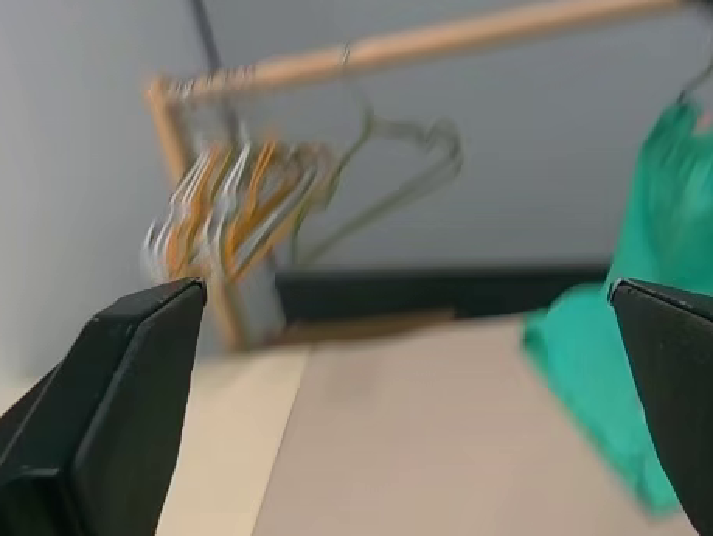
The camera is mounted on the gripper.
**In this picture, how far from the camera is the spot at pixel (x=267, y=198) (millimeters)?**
666

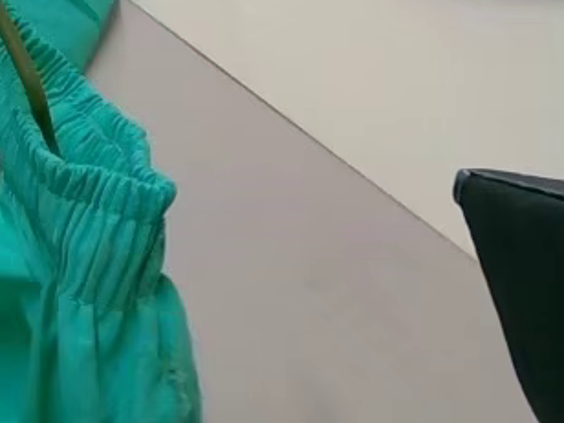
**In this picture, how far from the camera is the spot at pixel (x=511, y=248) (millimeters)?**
96

